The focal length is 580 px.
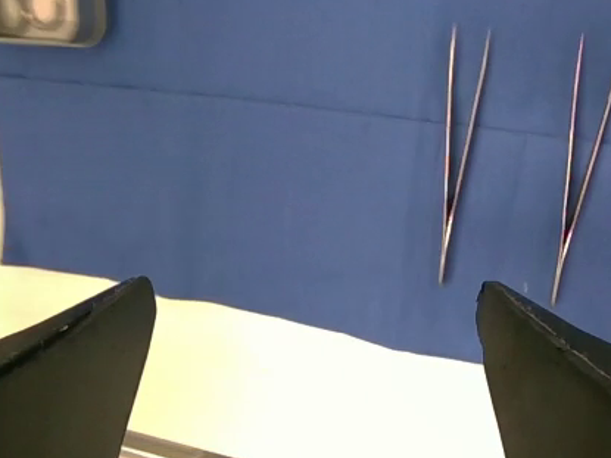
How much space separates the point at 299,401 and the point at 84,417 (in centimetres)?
27.3

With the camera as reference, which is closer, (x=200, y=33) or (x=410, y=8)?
(x=410, y=8)

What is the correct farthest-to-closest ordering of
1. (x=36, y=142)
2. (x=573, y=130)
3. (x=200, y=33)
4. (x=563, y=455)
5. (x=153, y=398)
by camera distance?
(x=153, y=398), (x=36, y=142), (x=200, y=33), (x=573, y=130), (x=563, y=455)

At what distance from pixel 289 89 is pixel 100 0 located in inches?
4.50

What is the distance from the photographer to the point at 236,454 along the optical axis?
1.336 feet

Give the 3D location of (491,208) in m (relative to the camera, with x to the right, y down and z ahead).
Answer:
(0.094, -0.011, 0.289)

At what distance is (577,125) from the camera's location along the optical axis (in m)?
0.262

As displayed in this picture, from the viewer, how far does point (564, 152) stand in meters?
0.268

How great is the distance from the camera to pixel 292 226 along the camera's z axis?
0.332 metres

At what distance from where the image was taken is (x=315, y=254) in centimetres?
33.2

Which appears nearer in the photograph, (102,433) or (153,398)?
(102,433)

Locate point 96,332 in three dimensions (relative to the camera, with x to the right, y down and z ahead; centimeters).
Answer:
(-4.2, 2.0, 11.7)

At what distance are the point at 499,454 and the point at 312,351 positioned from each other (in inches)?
4.95

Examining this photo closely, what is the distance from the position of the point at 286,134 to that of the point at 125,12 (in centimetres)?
11.3

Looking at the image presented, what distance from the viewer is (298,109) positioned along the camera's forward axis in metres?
0.307

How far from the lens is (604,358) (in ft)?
0.297

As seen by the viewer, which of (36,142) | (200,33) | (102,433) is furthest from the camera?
(36,142)

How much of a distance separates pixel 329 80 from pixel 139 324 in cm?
19.2

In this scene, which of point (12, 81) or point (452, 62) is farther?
point (12, 81)

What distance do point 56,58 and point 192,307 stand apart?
17.2cm

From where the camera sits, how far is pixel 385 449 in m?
0.362

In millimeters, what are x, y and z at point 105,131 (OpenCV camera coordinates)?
(-120, -59, 353)

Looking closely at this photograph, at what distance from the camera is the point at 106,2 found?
324 mm
